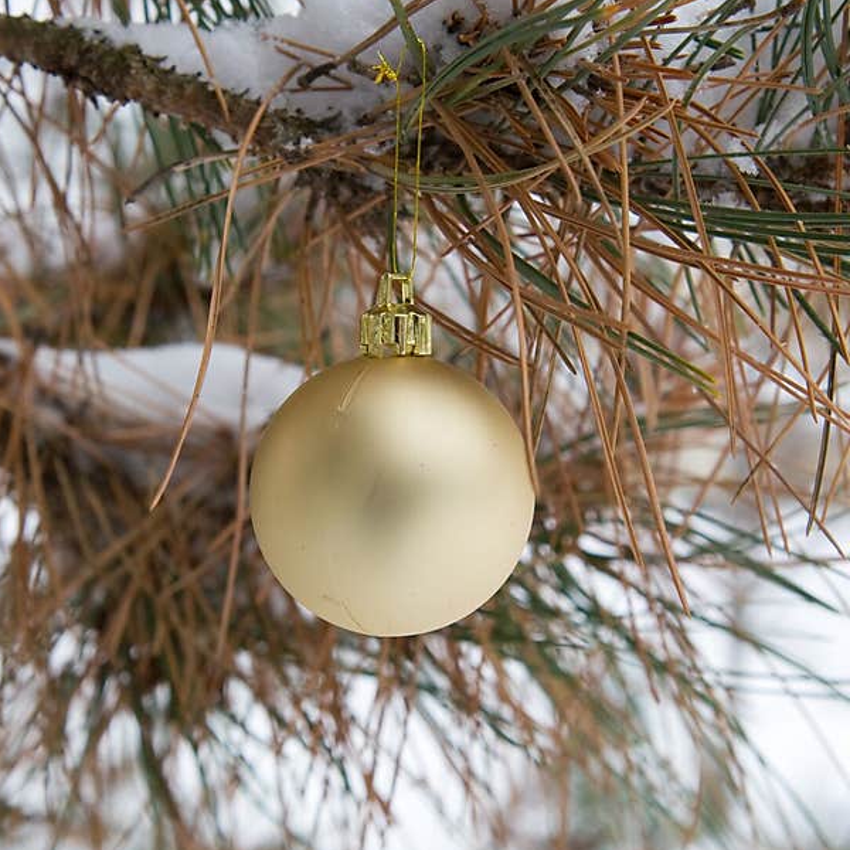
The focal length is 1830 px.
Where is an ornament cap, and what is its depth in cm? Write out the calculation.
Position in the image: (395, 322)
Edge pixels: (387, 271), (401, 356)
Span in the image = √((401 - 387)² + (356 - 271)²) = 86 px
True span ≈ 1.6 cm
Distance from the camera = focal length × true span / span in the image = 1830 × 1.6 / 86 = 34.0 cm
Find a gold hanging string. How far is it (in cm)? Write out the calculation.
Position in the image: (395, 284)
Edge pixels: (395, 354), (410, 31)
Span in the image = √((410 - 395)² + (354 - 31)²) = 323 px
True span ≈ 6.0 cm
Distance from the camera = focal length × true span / span in the image = 1830 × 6.0 / 323 = 34.0 cm
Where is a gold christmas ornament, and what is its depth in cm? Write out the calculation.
Position in the image: (391, 483)
Edge pixels: (388, 633), (394, 274)
Span in the image = √((394 - 388)² + (633 - 274)²) = 359 px
True span ≈ 6.3 cm
Distance from the camera = focal length × true span / span in the image = 1830 × 6.3 / 359 = 32.1 cm
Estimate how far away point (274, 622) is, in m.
0.50
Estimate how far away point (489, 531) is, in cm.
32.0
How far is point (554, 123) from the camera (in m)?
0.33
